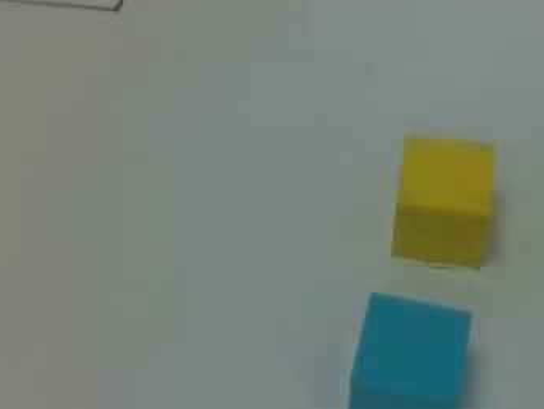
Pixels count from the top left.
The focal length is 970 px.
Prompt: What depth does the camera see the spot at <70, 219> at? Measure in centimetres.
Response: About 45.1 cm.

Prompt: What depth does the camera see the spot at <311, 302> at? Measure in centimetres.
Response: About 41.9 cm.

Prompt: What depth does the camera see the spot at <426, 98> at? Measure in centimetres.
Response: About 50.0 cm.

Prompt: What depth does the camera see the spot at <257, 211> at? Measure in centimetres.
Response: About 45.3 cm.

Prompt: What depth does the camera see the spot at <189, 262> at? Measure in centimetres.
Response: About 43.4 cm.

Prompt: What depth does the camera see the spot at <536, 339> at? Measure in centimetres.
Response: About 40.4 cm.

